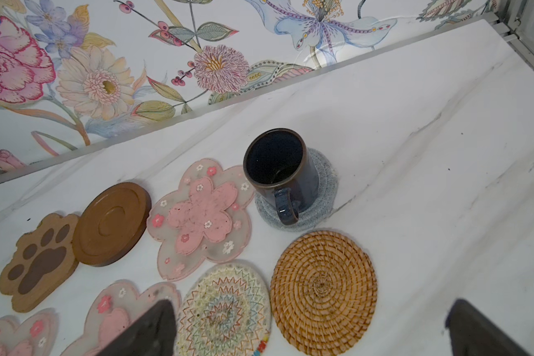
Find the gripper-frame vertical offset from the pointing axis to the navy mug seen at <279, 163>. 60 millimeters down
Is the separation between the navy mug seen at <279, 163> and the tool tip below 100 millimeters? nope
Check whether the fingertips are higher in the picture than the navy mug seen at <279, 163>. nope
